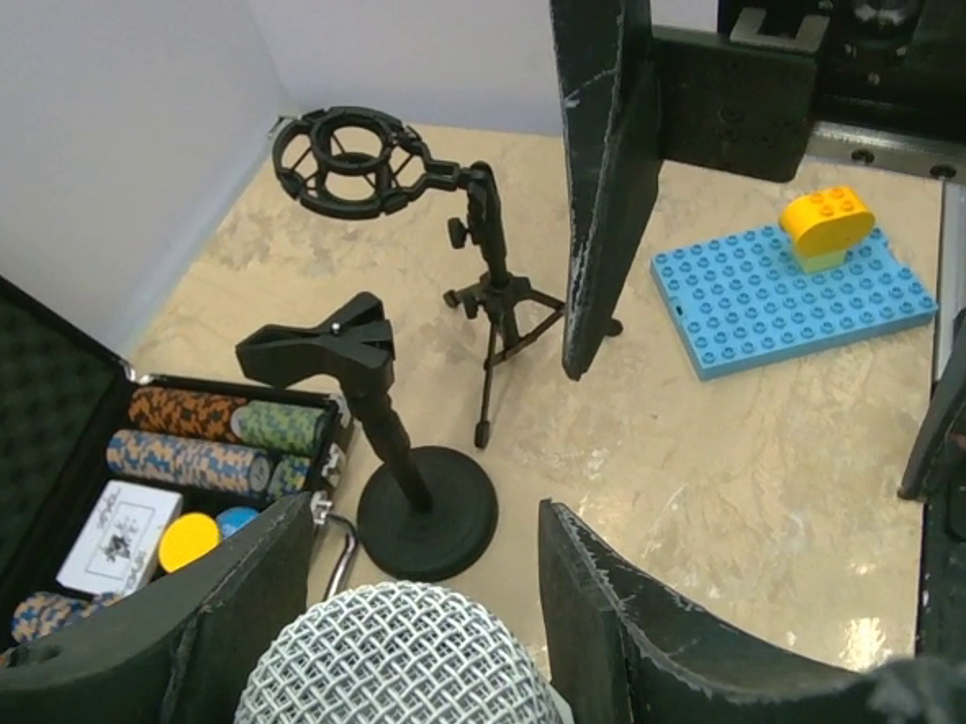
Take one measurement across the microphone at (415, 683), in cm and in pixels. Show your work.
True size ~ 4.2 cm
Endpoints: (248, 683), (547, 683)
Size in pixels = 547 - 248 = 299 px
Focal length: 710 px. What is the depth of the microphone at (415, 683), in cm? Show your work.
Distance from the camera = focal length * true size / size in pixels = 710 * 4.2 / 299 = 10.0 cm
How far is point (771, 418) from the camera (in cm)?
54.4
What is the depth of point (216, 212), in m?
0.800
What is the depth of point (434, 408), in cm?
60.4
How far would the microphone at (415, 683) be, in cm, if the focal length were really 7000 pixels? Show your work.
Distance from the camera = focal length * true size / size in pixels = 7000 * 4.2 / 299 = 98.3 cm
